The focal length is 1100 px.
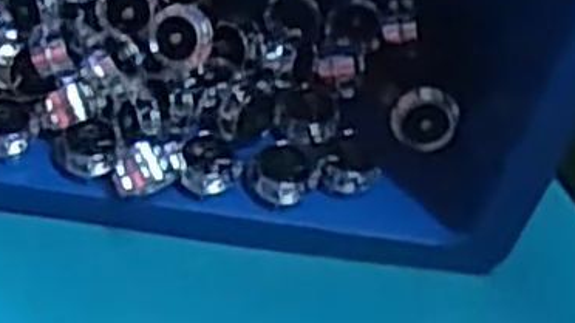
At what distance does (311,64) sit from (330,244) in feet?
0.24

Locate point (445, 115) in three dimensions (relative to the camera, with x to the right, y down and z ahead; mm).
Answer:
(59, -17, 430)

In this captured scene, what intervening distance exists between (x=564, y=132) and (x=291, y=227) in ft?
0.34

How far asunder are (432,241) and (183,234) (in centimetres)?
9.3

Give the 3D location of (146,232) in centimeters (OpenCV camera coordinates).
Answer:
(-5.5, 2.8, 42.4)

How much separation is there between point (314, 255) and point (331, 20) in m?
0.10

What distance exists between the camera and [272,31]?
450 millimetres

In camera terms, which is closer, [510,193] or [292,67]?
[510,193]

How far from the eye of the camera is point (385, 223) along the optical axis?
41.9 cm

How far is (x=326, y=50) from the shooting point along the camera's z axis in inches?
17.37

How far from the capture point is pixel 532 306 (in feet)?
1.42

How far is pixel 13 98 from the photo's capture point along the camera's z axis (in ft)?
1.37

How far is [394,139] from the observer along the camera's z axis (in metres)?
0.44

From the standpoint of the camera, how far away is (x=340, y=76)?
0.44 m

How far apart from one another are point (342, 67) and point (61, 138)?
11.5 cm

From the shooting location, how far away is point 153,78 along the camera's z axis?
420 mm

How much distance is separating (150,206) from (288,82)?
7.4 centimetres

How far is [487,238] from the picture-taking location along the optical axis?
1.360ft

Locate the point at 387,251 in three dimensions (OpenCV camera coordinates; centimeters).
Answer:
(3.7, 3.4, 42.4)
